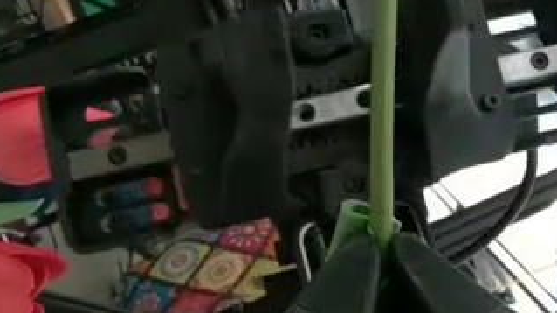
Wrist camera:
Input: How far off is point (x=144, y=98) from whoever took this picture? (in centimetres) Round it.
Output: Approximately 19 centimetres
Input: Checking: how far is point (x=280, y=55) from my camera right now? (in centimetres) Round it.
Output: Approximately 14 centimetres
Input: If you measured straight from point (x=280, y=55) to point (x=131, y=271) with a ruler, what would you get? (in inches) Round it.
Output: Approximately 144 inches
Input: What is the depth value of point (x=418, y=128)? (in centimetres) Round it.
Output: Approximately 16 centimetres
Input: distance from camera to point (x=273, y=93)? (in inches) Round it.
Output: Approximately 6 inches
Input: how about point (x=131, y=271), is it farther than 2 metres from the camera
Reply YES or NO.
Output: YES
